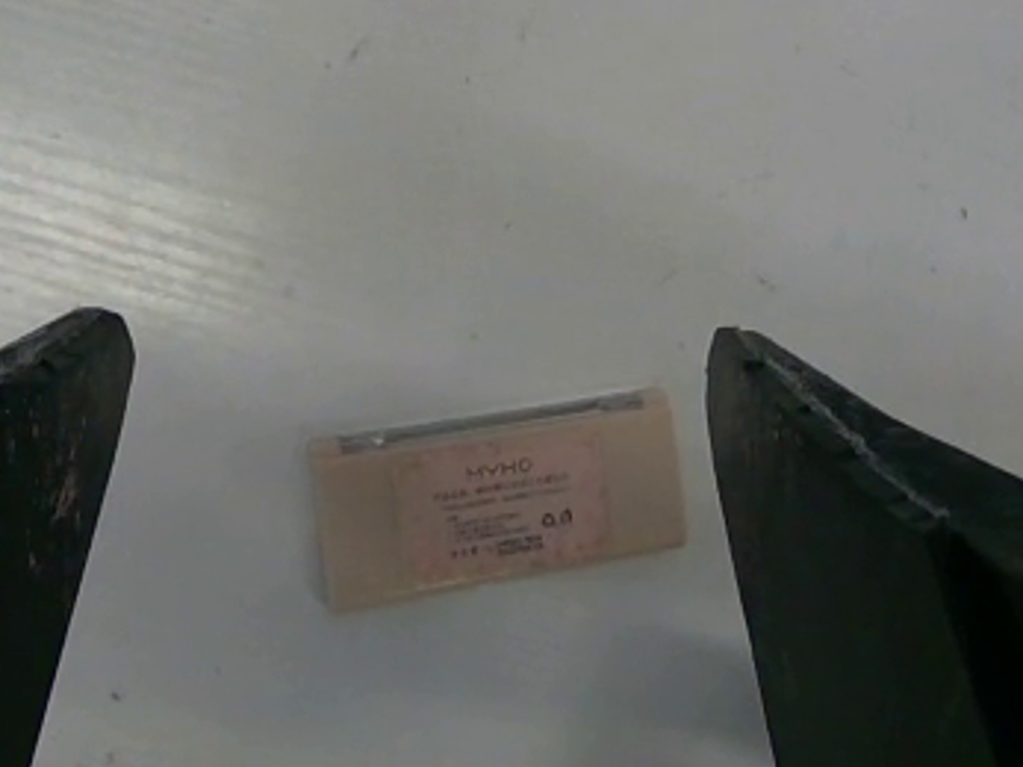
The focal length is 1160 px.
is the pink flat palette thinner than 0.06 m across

yes

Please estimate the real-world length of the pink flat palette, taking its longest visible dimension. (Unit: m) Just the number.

0.106

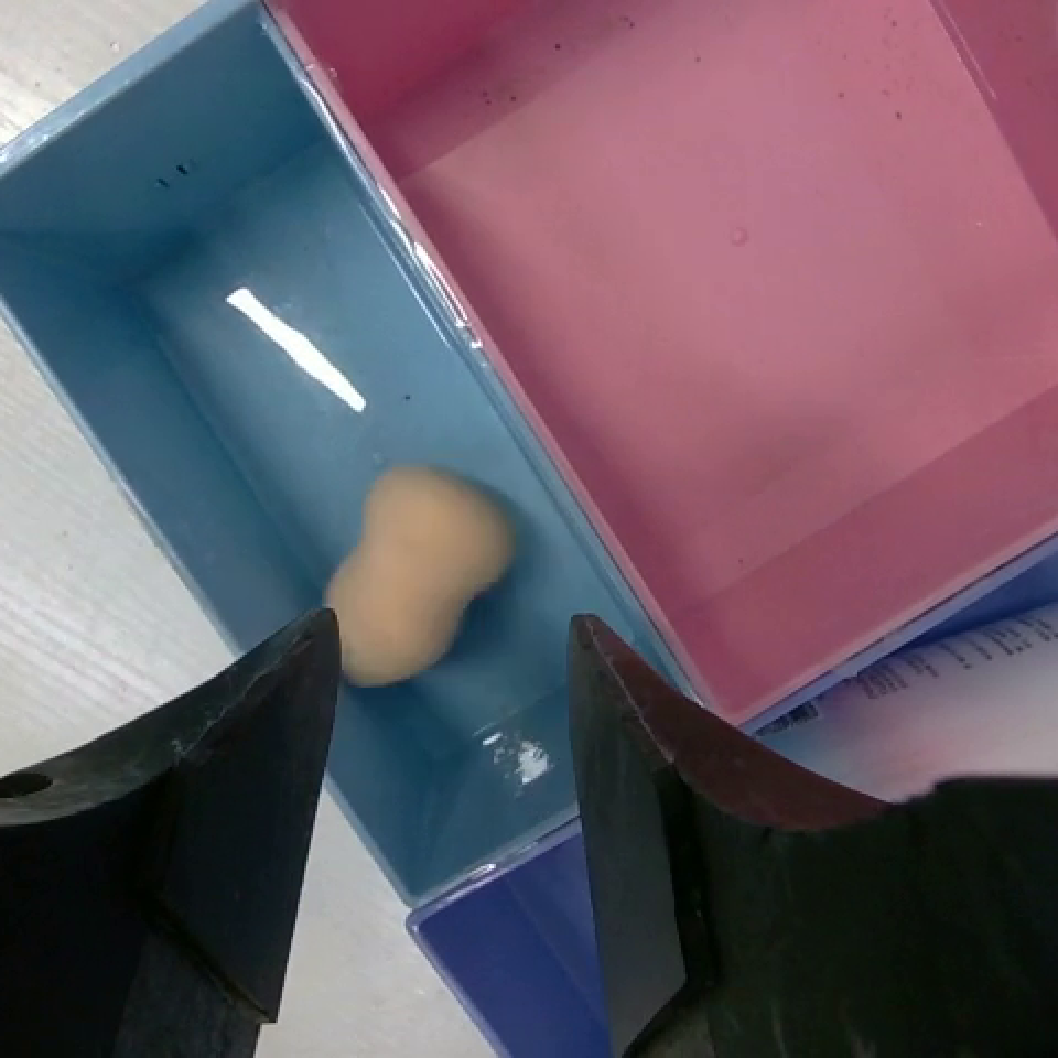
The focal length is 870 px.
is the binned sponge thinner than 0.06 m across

yes

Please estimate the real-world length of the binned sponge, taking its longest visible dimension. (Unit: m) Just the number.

0.057

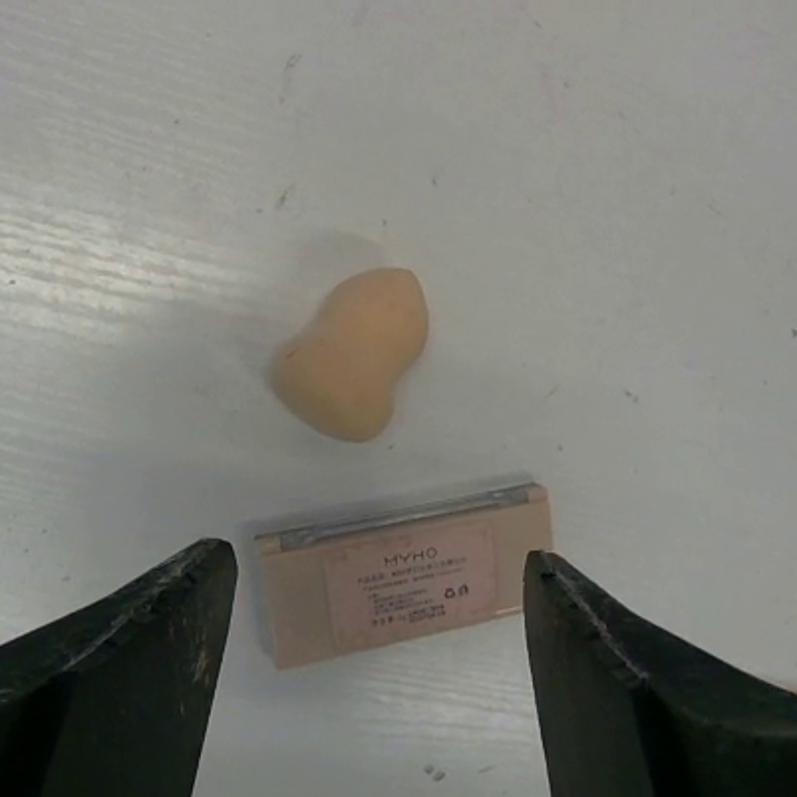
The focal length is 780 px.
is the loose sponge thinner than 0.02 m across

no

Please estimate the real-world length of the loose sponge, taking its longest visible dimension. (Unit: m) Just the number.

0.055

